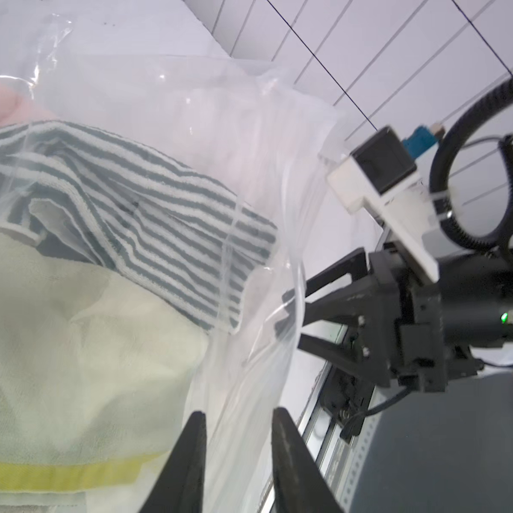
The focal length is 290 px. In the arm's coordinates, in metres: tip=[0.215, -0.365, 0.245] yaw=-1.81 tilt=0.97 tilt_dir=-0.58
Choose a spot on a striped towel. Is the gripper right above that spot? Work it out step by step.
Striped towel: pixel (58, 178)
Where the gripper would land: (126, 404)
Offset right in the picture ≈ -0.093 m
Offset up in the picture ≈ 0.183 m
Picture right, in the arm's axes = (cos(yaw), sin(yaw)) = (cos(-1.81), sin(-1.81)) = (-0.237, -0.972)
Picture up, in the arm's axes = (-sin(yaw), cos(yaw)) = (0.972, -0.237)
Move = offset right * picture right + offset up * picture up = -0.093 * (-0.237, -0.972) + 0.183 * (0.972, -0.237) = (0.200, 0.047) m
New position = tip + move = (0.215, -0.365) + (0.200, 0.047) = (0.415, -0.318) m
Length of the move = sqrt(0.200^2 + 0.047^2) = 0.205 m
Lined up (within 0.02 m)? 0.205 >= 0.02, so no
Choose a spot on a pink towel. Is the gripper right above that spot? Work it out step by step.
Pink towel: pixel (1, 107)
Where the gripper would land: (126, 404)
Offset right in the picture ≈ -0.171 m
Offset up in the picture ≈ 0.280 m
Picture right, in the arm's axes = (cos(yaw), sin(yaw)) = (cos(-1.81), sin(-1.81)) = (-0.237, -0.972)
Picture up, in the arm's axes = (-sin(yaw), cos(yaw)) = (0.972, -0.237)
Move = offset right * picture right + offset up * picture up = -0.171 * (-0.237, -0.972) + 0.280 * (0.972, -0.237) = (0.313, 0.100) m
New position = tip + move = (0.215, -0.365) + (0.313, 0.100) = (0.528, -0.265) m
Length of the move = sqrt(0.313^2 + 0.100^2) = 0.329 m
Lined up (within 0.02 m)? 0.329 >= 0.02, so no
